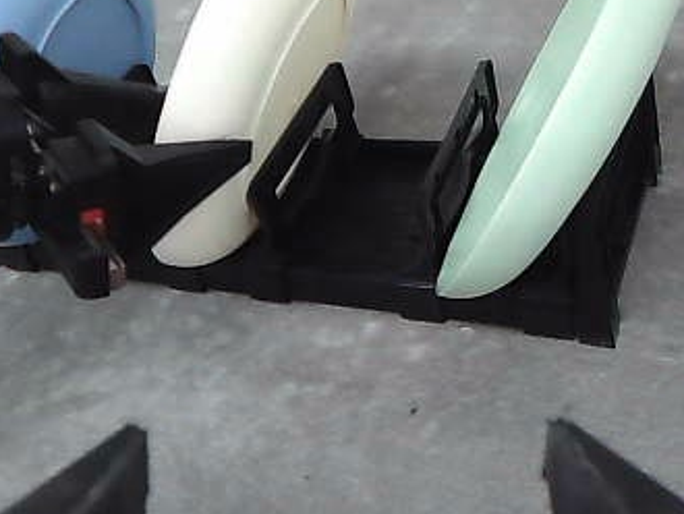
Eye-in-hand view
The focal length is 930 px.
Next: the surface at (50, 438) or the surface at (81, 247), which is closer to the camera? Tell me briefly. The surface at (81, 247), by the look of it.
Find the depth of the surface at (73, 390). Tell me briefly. Roughly 19.3 in.
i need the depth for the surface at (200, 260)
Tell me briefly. Roughly 18.1 in.
